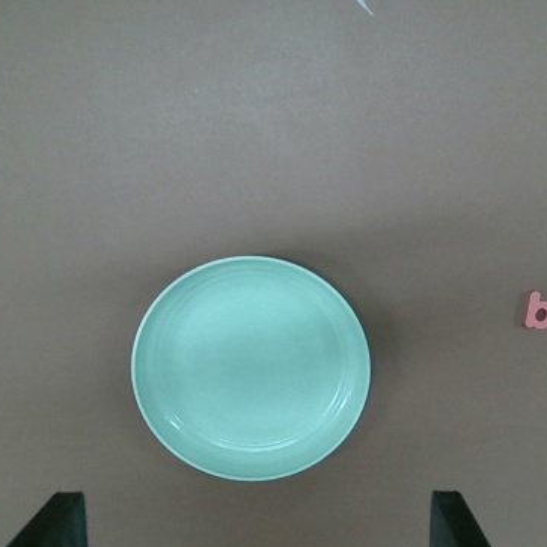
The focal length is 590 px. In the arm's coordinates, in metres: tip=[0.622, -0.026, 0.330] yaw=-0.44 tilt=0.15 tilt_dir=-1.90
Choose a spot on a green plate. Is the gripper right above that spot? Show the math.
Green plate: pixel (250, 353)
Going straight down, the gripper lands at: (277, 269)
Gap right in the image ≈ -0.024 m
Gap up in the image ≈ -0.075 m
Image right, in the arm's axes = (cos(yaw), sin(yaw)) = (cos(-0.44), sin(-0.44)) = (0.905, -0.426)
Image up, in the arm's axes = (-sin(yaw), cos(yaw)) = (0.426, 0.905)
Move = gap right × image right + gap up × image up = -0.024 × (0.905, -0.426) + (-0.075) × (0.426, 0.905) = (-0.054, -0.058) m
Target = tip + move = (0.622, -0.026) + (-0.054, -0.058) = (0.568, -0.084) m
Distance to move = √((-0.054)² + (-0.058)²) = 0.079 m
Lined up (within 0.02 m)? 0.079 ≥ 0.02, so no
